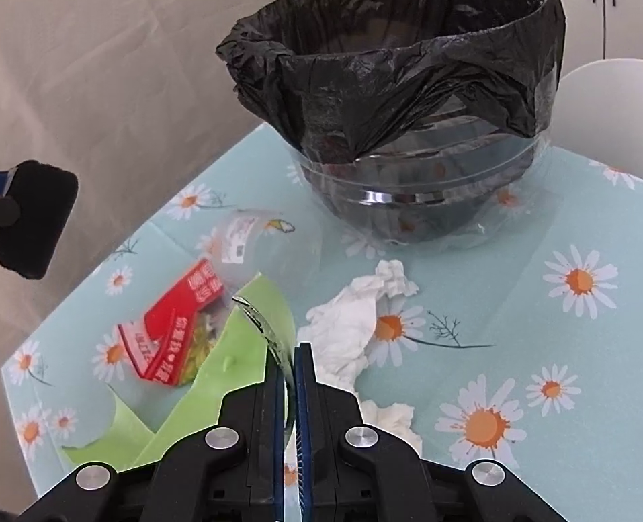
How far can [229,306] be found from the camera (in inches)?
14.22

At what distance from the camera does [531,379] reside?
0.807ft

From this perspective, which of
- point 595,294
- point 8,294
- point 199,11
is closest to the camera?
point 595,294

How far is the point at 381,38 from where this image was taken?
388 mm

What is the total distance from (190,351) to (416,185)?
223mm

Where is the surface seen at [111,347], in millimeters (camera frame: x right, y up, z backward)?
(-209, -89, -372)

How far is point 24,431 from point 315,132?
0.415 m

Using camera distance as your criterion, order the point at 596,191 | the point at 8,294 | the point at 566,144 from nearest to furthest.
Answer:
the point at 596,191 → the point at 566,144 → the point at 8,294

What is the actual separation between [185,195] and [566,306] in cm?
44.2

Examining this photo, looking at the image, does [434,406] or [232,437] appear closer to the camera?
[232,437]

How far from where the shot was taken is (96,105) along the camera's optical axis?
22.07 inches

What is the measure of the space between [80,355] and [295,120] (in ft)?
1.081

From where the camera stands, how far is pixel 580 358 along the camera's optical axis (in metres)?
0.241

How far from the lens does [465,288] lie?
307 millimetres

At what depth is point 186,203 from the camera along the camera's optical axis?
0.489 meters

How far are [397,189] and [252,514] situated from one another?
0.760ft

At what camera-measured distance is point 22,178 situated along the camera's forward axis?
206 millimetres

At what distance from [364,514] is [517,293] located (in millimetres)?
262

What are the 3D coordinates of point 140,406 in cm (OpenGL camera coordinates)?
(-15.5, -12.8, -32.0)

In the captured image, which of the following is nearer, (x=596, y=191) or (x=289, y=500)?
(x=289, y=500)

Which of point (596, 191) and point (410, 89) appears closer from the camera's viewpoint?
point (410, 89)

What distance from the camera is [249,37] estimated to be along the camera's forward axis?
258 mm

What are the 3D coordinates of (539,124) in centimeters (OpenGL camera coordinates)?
(14.6, 8.8, -23.6)
